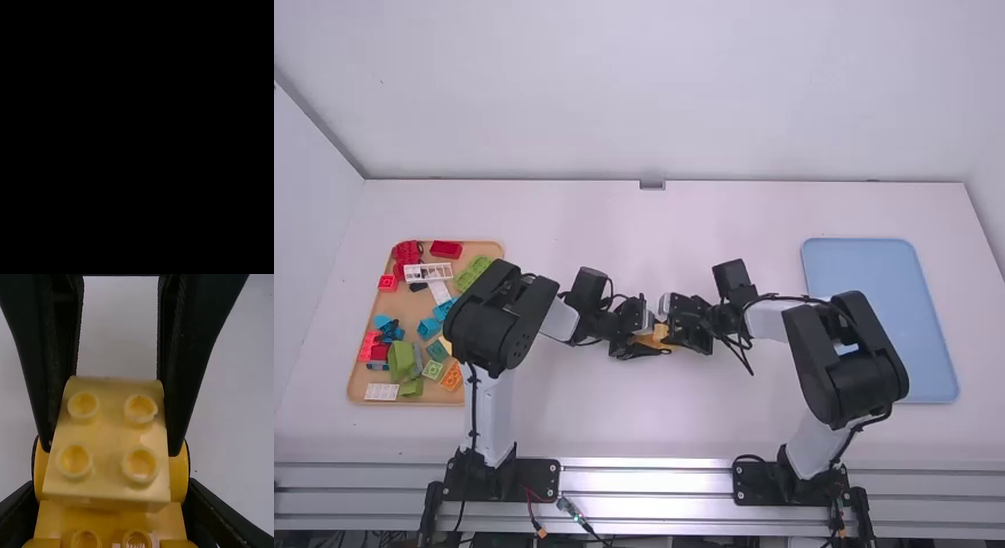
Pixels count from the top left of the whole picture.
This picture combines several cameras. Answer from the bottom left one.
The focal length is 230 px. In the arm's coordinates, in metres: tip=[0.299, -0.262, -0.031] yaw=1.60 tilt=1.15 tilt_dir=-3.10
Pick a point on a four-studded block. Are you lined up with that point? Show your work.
Four-studded block: at (107, 444)
Going straight down, the gripper lands at: (110, 492)
Gap right in the picture ≈ 0.000 m
Gap up in the picture ≈ 0.002 m
Picture right, in the arm's axes = (cos(yaw), sin(yaw)) = (cos(1.60), sin(1.60)) = (-0.029, 1.000)
Picture up, in the arm's axes = (-sin(yaw), cos(yaw)) = (-1.000, -0.029)
Move = gap right × picture right + gap up × picture up = 0.000 × (-0.029, 1.000) + 0.002 × (-1.000, -0.029) = (-0.002, 0.000) m
New position = tip + move = (0.299, -0.262) + (-0.002, 0.000) = (0.297, -0.262) m
Distance to move = √((-0.002)² + 0.000²) = 0.002 m
Lined up (within 0.02 m)? 0.002 < 0.02, so yes
